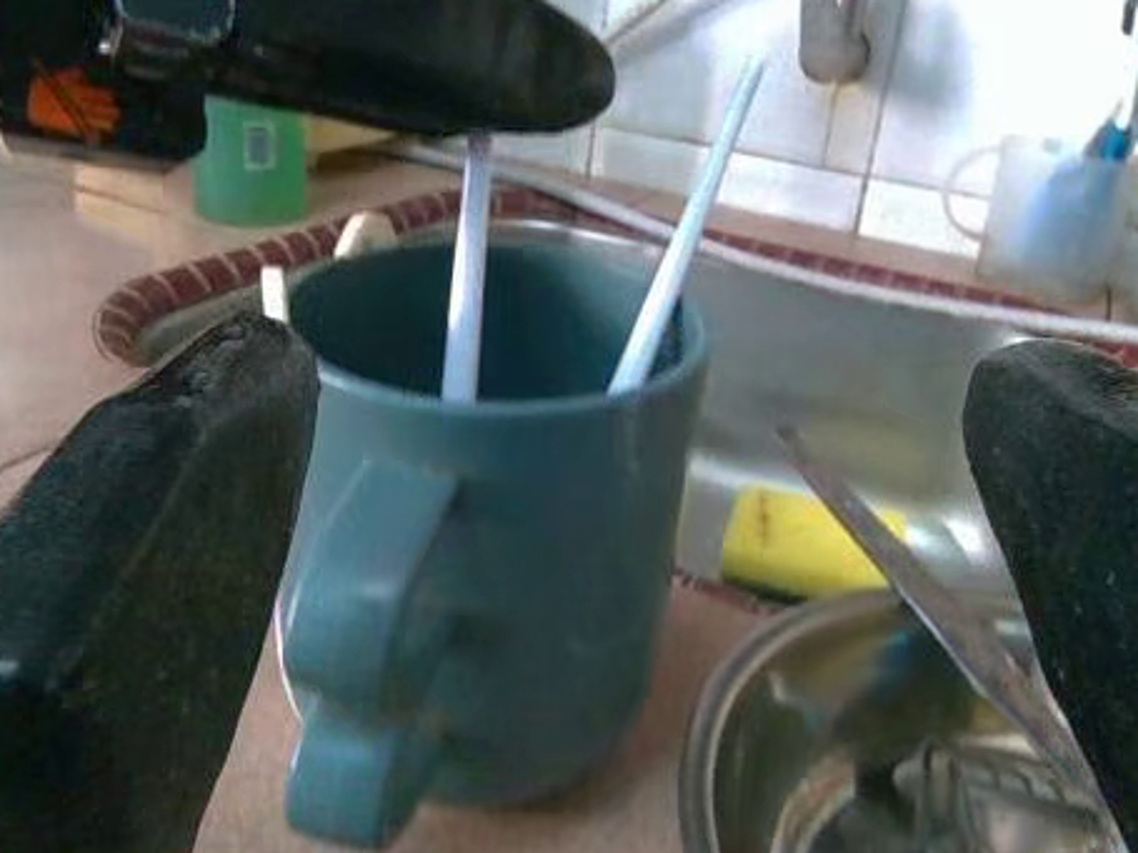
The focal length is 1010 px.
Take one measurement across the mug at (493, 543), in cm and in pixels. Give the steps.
Actual size ≈ 11.1 cm
Edges: (489, 806), (499, 236)
Size in the image = √((499 − 489)² + (806 − 236)²) = 570 px
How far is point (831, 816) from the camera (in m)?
0.193
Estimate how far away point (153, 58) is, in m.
0.140
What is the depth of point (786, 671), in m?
0.208
